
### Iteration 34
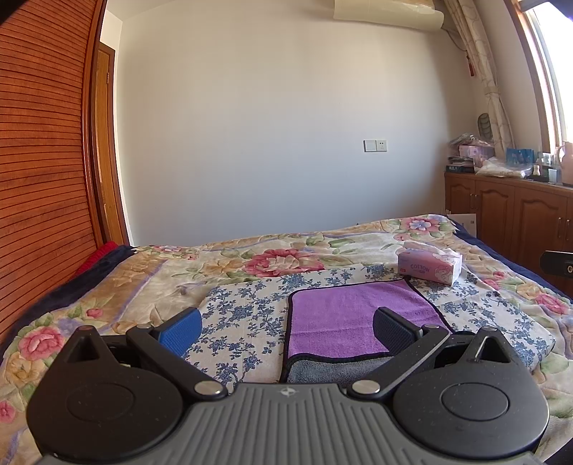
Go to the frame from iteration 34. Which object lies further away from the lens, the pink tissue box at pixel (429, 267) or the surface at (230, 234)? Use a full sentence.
Between the pink tissue box at pixel (429, 267) and the surface at (230, 234), the greater distance from the camera belongs to the surface at (230, 234).
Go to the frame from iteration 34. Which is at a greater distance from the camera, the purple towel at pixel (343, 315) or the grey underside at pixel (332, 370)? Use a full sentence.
Comparing how far the purple towel at pixel (343, 315) and the grey underside at pixel (332, 370) are from the camera, the farther is the purple towel.

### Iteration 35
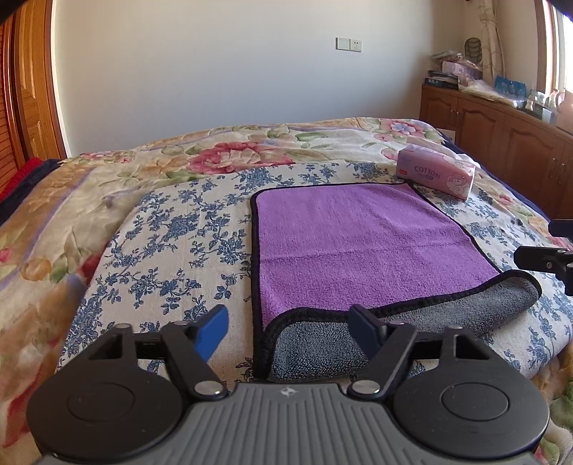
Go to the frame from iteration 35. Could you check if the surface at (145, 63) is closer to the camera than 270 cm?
Yes
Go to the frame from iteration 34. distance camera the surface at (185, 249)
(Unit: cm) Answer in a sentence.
The camera's distance to the surface at (185, 249) comes out to 112.8 cm.
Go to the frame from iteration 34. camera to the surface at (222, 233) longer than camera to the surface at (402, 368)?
Yes
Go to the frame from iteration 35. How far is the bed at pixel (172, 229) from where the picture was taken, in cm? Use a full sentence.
Seen from the camera, the bed at pixel (172, 229) lies at a depth of 35.4 cm.
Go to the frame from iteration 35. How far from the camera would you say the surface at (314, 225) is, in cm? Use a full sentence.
The estimated depth of the surface at (314, 225) from the camera is 34.4 cm.
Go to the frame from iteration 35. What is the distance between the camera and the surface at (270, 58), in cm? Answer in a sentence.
The camera's distance to the surface at (270, 58) comes out to 132.0 cm.
